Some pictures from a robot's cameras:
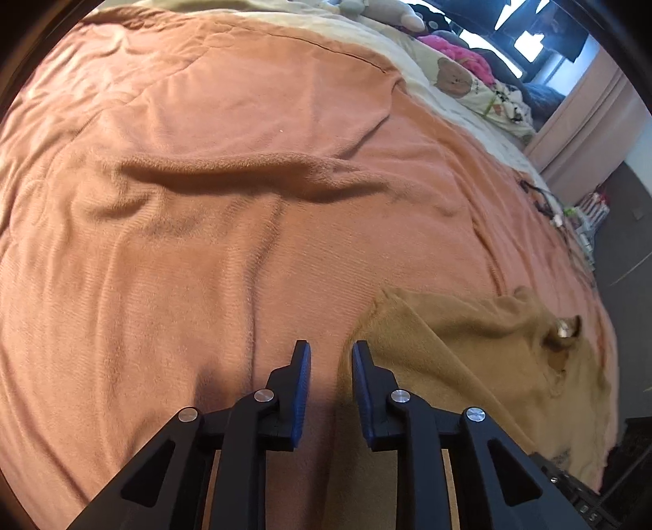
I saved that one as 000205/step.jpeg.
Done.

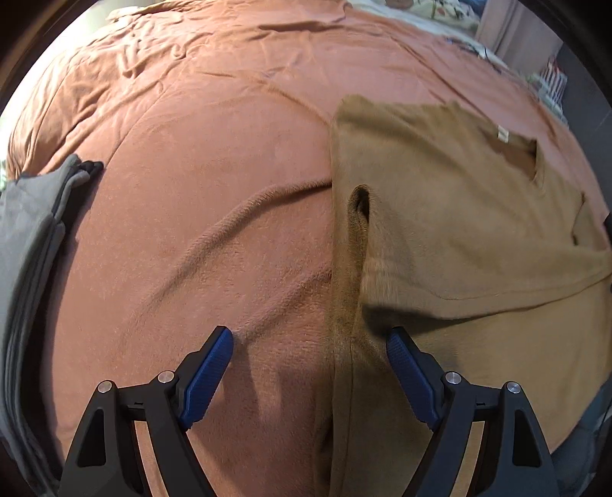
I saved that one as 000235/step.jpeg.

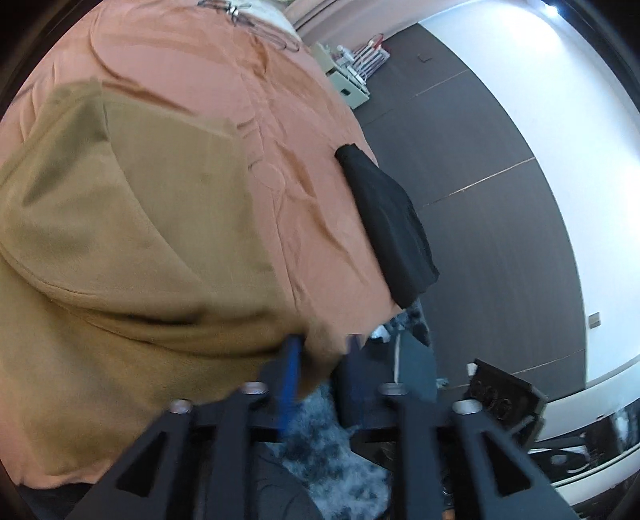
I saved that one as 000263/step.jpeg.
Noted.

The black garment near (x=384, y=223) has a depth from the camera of 0.45 metres.
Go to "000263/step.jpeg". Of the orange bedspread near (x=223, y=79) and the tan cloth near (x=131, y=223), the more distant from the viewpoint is the orange bedspread.
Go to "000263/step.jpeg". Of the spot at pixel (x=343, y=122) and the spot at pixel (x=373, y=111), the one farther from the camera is the spot at pixel (x=373, y=111).
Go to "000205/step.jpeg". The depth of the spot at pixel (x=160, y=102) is 0.14 metres.
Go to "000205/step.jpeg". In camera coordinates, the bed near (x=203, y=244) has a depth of 0.11 metres.
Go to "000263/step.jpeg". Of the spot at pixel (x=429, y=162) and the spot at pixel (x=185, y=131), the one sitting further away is the spot at pixel (x=429, y=162).
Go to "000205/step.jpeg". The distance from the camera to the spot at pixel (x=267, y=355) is 0.10 metres.
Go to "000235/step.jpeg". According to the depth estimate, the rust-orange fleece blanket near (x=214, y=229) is 0.14 metres from the camera.
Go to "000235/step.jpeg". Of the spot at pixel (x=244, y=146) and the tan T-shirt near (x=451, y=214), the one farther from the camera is the spot at pixel (x=244, y=146).
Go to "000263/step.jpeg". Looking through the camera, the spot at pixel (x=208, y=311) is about 0.13 metres away.
